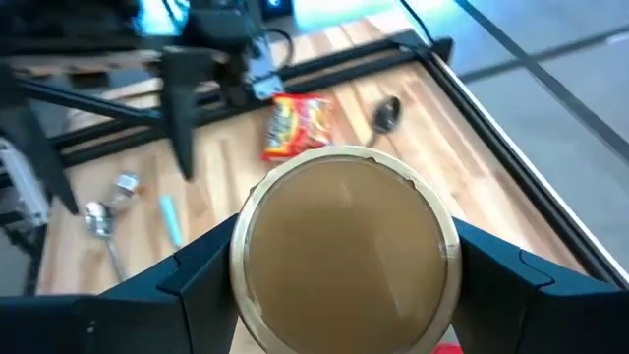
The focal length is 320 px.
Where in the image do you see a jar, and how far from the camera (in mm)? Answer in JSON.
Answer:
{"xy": [346, 258], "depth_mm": 80}

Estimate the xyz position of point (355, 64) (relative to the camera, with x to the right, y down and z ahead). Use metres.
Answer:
(0.087, -0.224, 0.647)

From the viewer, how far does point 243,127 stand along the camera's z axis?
59.6 cm

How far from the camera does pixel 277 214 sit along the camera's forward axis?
0.271 ft

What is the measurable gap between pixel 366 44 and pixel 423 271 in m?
0.657

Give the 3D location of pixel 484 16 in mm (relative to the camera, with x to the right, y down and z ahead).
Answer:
(1120, -1036, 2065)

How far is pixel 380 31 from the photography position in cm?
70.2

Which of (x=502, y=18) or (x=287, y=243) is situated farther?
(x=502, y=18)

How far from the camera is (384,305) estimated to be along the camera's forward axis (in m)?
0.078

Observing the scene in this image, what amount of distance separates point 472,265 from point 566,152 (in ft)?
5.869

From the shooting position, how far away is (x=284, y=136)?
0.536 m

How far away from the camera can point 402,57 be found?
2.065ft

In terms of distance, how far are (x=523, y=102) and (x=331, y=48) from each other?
1.431 metres

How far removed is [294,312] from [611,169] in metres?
1.857

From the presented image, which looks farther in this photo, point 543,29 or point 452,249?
point 543,29

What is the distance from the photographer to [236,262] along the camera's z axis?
0.080 m

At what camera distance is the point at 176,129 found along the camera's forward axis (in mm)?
193
